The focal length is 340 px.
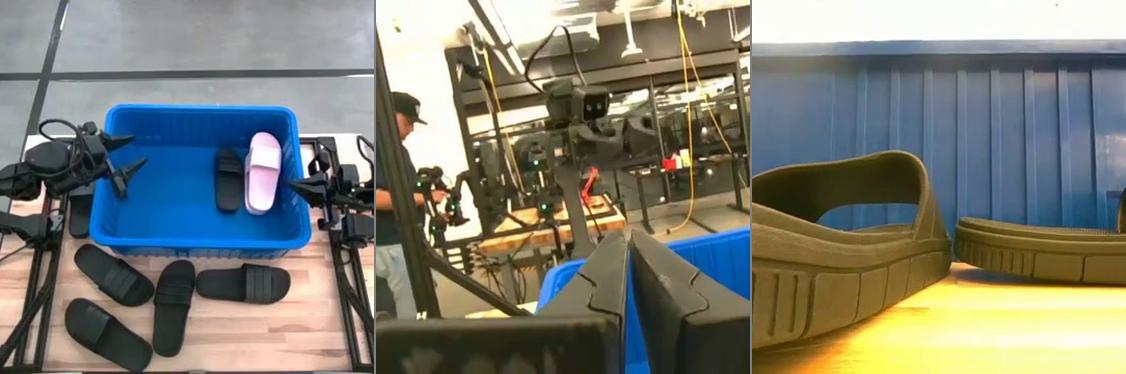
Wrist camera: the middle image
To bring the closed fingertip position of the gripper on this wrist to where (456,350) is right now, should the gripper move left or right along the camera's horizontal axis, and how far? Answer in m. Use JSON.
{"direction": "left", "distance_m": 0.034}

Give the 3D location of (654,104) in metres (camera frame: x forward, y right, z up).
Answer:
(4.801, 1.341, 1.203)

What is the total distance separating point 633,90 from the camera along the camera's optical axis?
190.14 inches

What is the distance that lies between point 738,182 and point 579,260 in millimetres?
4676

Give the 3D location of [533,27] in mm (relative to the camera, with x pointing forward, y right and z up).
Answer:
(3838, -322, 1788)

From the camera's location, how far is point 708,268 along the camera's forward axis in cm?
56.1

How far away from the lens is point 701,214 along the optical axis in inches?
176.94

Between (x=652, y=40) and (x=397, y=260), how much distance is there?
426.5 cm

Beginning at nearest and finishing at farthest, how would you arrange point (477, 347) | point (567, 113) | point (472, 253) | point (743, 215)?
point (477, 347) < point (567, 113) < point (472, 253) < point (743, 215)

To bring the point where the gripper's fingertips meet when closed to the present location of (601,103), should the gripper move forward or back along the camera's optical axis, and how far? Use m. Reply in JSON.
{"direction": "forward", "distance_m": 0.401}

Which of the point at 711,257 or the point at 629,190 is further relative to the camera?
the point at 629,190

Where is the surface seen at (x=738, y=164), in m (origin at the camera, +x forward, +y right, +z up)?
(4.613, 2.539, 0.323)

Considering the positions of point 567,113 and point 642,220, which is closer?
point 567,113

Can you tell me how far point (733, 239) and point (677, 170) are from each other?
3.938m

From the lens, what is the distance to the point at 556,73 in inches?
194.31

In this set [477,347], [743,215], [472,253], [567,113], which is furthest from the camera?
[743,215]

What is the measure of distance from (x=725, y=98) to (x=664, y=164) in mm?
1465

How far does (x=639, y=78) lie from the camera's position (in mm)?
4793

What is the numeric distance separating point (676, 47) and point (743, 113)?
4.439 feet

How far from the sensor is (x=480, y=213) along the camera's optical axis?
2383 millimetres

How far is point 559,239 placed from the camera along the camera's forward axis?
1793mm

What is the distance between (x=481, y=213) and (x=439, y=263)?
163.8cm

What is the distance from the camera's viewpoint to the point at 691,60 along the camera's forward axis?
4.656m

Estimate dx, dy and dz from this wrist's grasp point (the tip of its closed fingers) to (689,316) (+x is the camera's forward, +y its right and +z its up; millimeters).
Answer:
(-50, -1, -5)

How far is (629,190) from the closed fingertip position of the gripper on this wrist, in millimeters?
4633

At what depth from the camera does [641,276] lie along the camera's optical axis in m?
0.087

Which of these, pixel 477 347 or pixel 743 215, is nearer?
pixel 477 347
